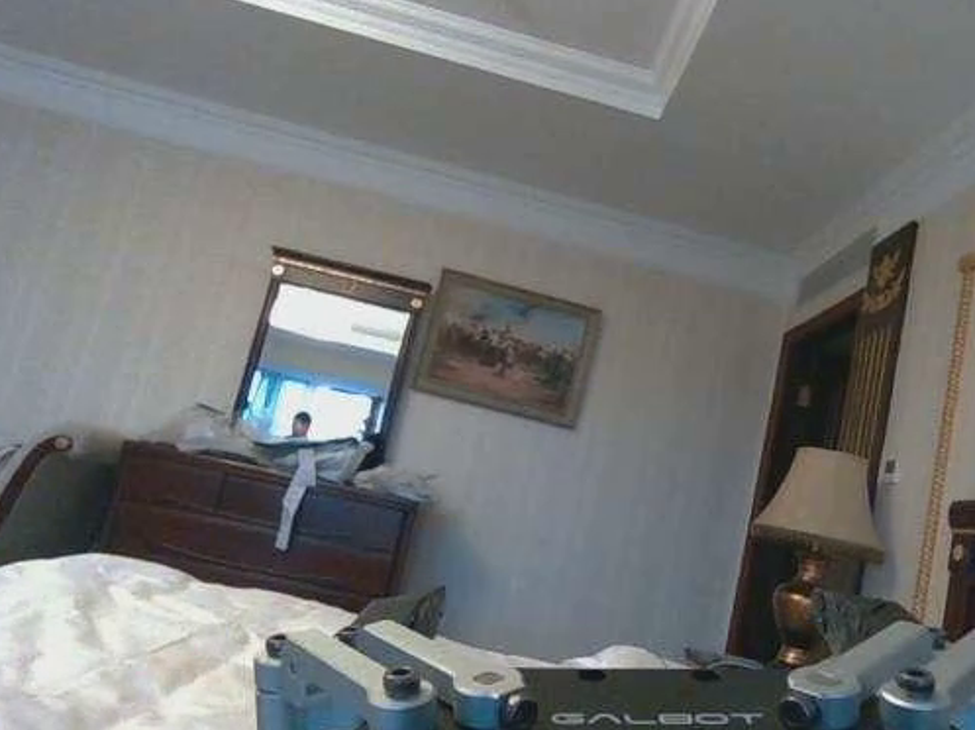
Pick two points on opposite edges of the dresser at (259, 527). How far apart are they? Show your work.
Real span ≈ 115.3 cm
Endpoints: (112, 492), (402, 562)
Apparent span = √((402 - 112)² + (562 - 492)²) = 298 px
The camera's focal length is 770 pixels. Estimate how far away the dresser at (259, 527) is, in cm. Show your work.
Depth = focal length · real span / apparent span = 770 · 115.3 / 298 = 297.9 cm
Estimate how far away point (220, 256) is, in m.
3.608
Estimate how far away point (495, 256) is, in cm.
381.2
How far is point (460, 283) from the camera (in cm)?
376.5
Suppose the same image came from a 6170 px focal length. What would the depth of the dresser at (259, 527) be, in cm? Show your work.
Depth = focal length · real span / apparent span = 6170 · 115.3 / 298 = 2387.3 cm
